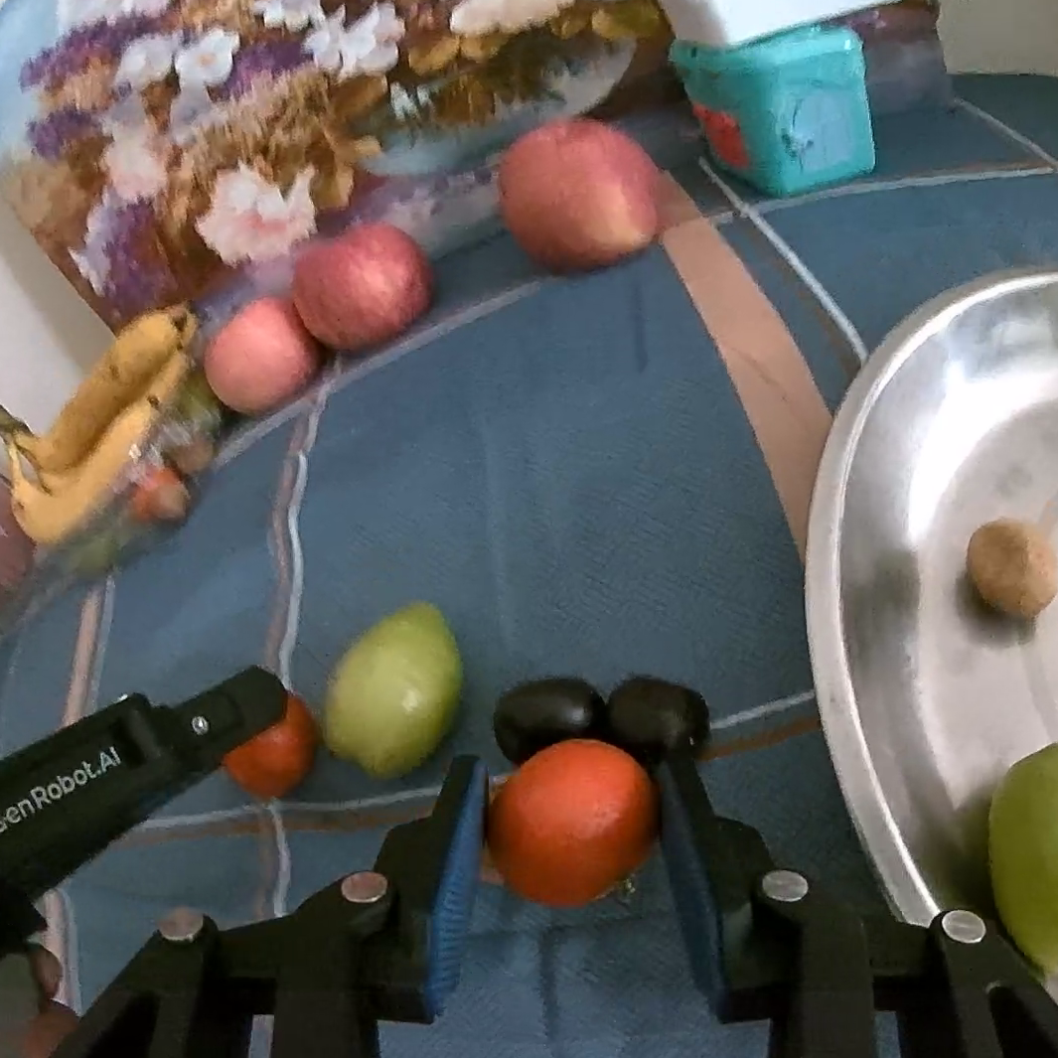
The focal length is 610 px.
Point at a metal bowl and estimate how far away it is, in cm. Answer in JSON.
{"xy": [935, 693], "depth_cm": 13.0}
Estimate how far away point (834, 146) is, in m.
0.208
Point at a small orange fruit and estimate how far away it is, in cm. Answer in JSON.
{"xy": [570, 824], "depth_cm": 10.8}
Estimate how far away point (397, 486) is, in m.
0.238
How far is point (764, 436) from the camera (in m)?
0.178
